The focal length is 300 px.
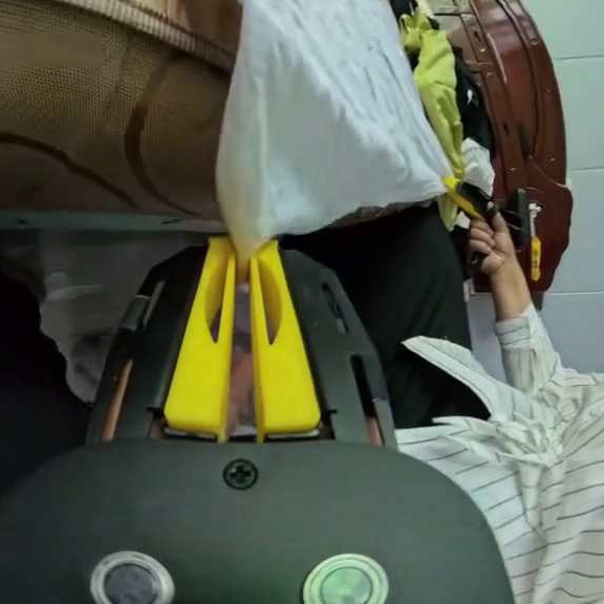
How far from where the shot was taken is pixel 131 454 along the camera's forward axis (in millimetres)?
49

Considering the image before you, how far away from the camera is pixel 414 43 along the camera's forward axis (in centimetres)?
65.6

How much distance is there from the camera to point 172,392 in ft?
0.220

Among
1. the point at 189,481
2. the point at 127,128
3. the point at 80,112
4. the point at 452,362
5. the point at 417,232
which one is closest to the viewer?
the point at 189,481

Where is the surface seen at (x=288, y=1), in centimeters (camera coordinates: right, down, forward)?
(0.4, -24.9, 16.6)

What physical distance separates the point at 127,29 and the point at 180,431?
152 millimetres

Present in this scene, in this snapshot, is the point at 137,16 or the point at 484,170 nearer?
the point at 137,16

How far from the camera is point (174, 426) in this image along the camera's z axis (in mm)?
63

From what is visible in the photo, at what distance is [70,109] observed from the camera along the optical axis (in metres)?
0.094

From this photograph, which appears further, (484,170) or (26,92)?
(484,170)

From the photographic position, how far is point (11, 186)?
0.114 m

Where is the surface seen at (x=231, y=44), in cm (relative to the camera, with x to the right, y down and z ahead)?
(-3.2, -13.7, 11.6)

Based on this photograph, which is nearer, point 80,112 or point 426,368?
point 80,112

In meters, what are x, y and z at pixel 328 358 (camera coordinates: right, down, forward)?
(0.008, 0.015, 0.082)

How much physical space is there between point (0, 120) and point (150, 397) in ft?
0.500

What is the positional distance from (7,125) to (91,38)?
0.066 meters

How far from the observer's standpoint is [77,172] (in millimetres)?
135

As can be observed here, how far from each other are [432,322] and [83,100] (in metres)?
0.612

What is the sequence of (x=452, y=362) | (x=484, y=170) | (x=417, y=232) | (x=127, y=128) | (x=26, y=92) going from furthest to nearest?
1. (x=484, y=170)
2. (x=417, y=232)
3. (x=452, y=362)
4. (x=127, y=128)
5. (x=26, y=92)

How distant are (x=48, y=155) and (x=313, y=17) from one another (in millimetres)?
266

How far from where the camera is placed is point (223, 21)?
110 mm

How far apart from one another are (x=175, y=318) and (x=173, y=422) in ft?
0.101

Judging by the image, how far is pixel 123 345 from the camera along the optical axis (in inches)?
2.82
